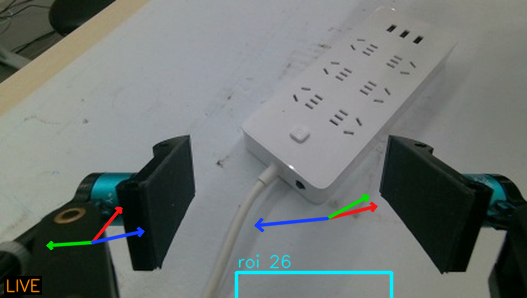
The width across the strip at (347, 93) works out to 88 mm.
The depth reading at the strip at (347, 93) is 229 mm.
